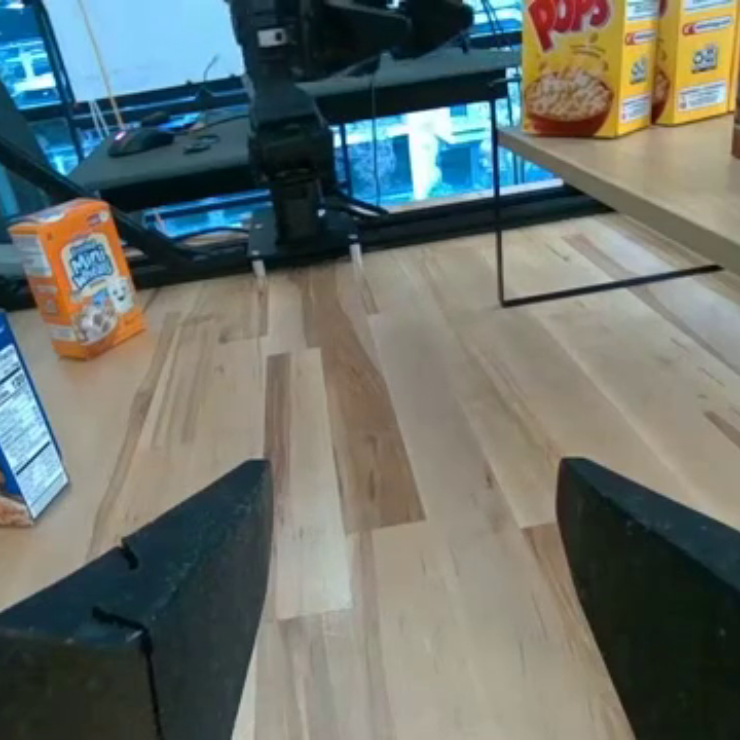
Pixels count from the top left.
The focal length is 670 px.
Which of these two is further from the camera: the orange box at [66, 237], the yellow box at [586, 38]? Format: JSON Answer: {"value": "orange box"}
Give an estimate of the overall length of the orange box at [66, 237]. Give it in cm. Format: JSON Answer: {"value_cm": 12.9}
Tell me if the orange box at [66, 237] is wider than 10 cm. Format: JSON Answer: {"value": false}
